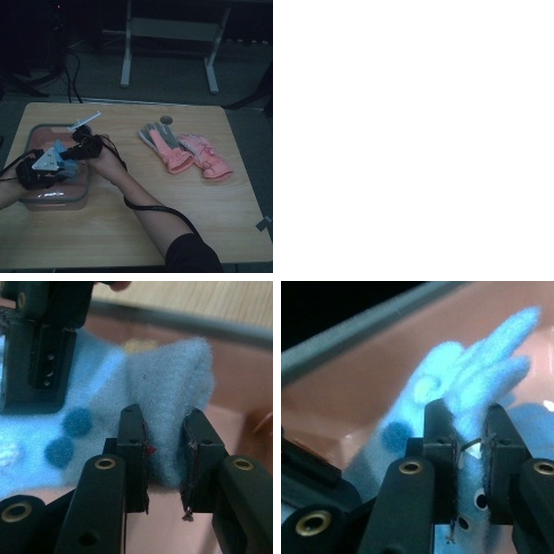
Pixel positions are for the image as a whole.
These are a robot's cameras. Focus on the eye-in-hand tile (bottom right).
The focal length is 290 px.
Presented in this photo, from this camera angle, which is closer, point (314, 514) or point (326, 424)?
point (314, 514)

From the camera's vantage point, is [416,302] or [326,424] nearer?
[416,302]

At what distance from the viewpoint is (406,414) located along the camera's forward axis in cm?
10.8

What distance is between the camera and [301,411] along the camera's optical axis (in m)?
0.222

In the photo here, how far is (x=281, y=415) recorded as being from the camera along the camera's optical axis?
21.7cm

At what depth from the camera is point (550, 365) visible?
0.739 ft

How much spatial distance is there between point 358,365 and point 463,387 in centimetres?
13.3

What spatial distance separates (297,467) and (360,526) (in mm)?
44

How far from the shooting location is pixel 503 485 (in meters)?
0.075

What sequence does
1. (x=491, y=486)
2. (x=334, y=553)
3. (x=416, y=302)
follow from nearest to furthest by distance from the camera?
1. (x=334, y=553)
2. (x=491, y=486)
3. (x=416, y=302)

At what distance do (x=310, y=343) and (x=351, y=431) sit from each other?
8.2cm

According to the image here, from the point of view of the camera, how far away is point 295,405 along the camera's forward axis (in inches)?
8.47

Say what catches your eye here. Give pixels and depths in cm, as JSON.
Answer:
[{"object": "glove", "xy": [471, 376], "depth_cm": 9.5}]

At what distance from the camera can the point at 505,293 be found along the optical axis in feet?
0.684

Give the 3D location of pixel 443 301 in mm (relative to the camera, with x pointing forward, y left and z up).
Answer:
(197, -18, 80)

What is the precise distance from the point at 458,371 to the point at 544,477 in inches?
1.96

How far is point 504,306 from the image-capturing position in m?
0.216

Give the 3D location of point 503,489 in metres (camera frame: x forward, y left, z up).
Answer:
(0.076, -0.023, -0.019)
